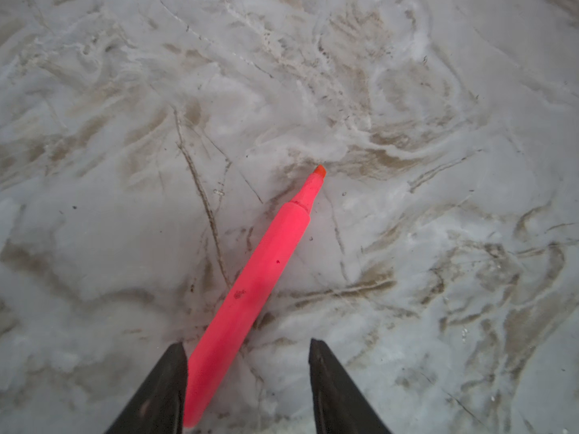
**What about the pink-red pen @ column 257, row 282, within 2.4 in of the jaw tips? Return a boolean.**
True

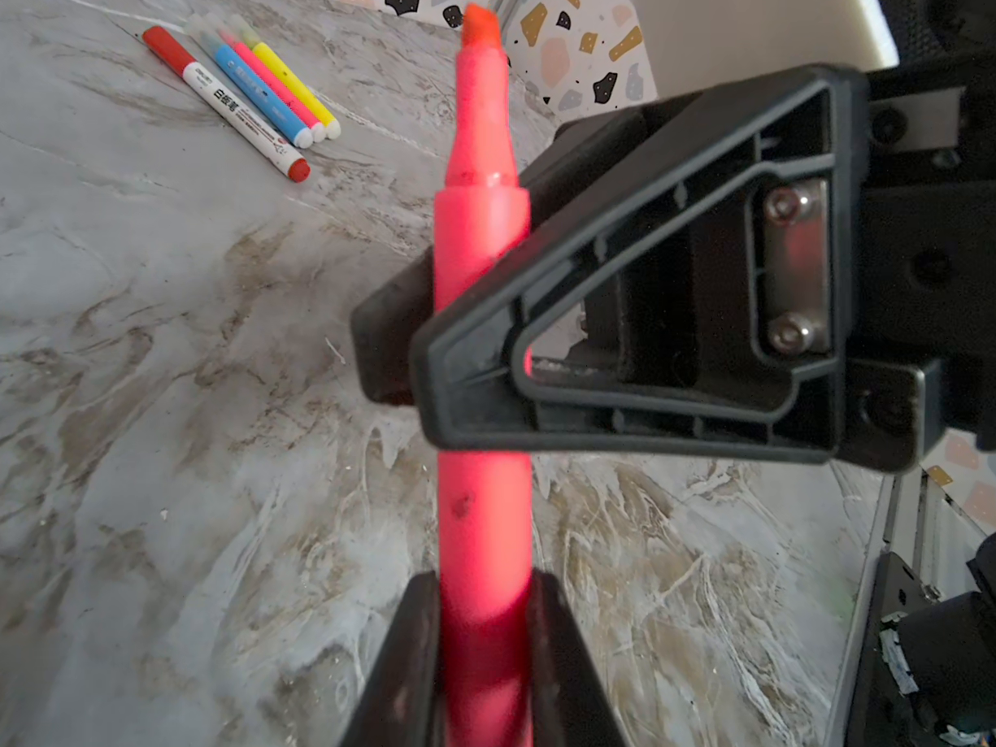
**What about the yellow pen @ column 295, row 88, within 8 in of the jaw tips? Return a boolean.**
False

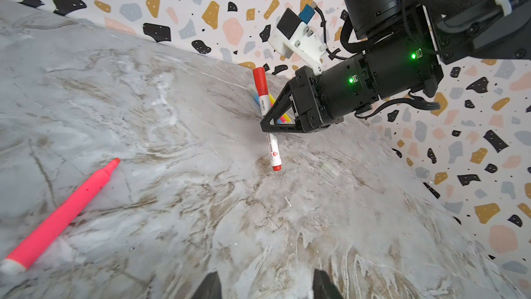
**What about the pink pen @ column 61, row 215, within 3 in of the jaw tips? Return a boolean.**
False

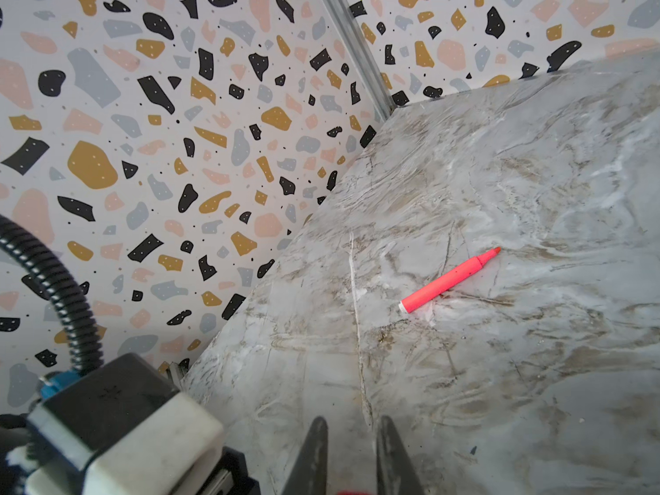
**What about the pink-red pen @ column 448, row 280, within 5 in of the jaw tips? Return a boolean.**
False

